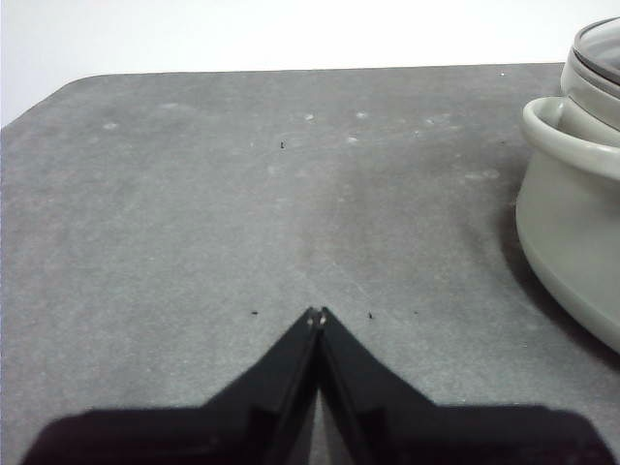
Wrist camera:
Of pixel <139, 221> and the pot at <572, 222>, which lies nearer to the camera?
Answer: the pot at <572, 222>
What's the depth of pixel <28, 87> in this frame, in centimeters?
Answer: about 73.5 cm
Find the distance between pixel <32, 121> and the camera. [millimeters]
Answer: about 555 mm
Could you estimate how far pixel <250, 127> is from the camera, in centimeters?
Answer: about 52.2 cm
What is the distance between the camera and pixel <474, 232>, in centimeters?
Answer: about 34.2 cm
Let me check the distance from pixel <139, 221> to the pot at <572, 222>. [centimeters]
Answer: about 31.0 cm
